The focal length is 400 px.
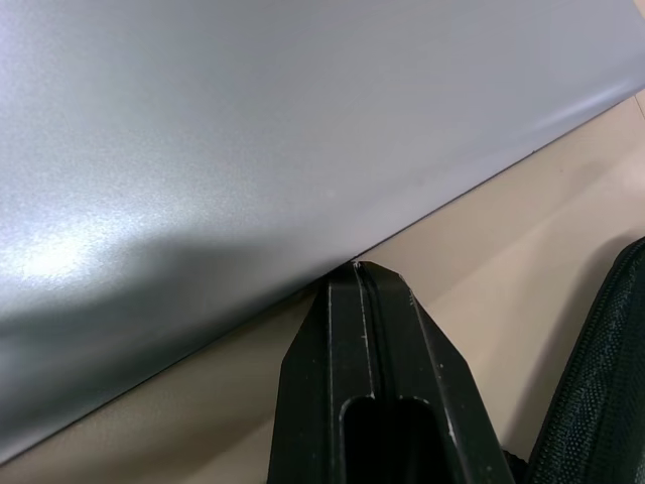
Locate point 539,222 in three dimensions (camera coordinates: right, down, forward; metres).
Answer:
(0.072, -0.006, 0.130)

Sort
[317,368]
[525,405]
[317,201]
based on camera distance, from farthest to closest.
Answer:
[525,405] > [317,201] > [317,368]

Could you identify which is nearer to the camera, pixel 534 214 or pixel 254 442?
pixel 254 442

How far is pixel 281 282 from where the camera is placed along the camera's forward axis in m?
0.08

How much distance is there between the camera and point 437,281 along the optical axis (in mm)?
109

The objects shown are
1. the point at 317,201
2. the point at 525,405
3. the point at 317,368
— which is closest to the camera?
the point at 317,368

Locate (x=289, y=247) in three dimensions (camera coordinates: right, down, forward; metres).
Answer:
(-0.007, 0.001, 0.080)

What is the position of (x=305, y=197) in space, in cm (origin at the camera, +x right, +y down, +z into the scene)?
(-0.3, -0.9, 8.2)

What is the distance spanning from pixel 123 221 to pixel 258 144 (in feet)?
0.09

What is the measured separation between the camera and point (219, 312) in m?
0.08

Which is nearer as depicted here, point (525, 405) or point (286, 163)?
point (286, 163)

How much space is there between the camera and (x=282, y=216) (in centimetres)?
8.0

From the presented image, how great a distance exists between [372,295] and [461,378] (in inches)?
0.81

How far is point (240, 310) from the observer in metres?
0.08

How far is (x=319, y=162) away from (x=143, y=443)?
0.07 metres

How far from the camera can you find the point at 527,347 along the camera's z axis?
11.6 centimetres

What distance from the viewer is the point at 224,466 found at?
7.9 cm

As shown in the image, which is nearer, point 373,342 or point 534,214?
point 373,342

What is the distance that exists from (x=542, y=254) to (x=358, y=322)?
8.9 cm

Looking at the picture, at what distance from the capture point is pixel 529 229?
0.13 m

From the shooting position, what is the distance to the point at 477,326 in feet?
0.37
